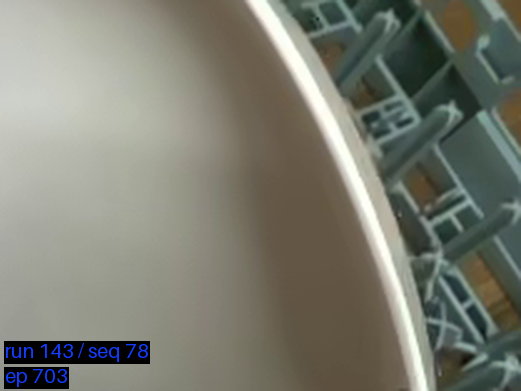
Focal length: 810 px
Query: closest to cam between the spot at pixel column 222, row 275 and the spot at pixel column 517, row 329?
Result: spot at pixel column 222, row 275
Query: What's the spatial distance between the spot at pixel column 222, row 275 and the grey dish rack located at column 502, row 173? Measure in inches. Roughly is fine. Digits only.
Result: 12
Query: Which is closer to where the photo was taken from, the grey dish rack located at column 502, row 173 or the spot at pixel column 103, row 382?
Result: spot at pixel column 103, row 382
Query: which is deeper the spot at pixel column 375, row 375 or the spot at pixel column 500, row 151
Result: spot at pixel column 500, row 151
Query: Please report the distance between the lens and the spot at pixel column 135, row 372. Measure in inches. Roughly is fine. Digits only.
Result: 5
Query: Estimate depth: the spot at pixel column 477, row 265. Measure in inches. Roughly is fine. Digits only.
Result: 17
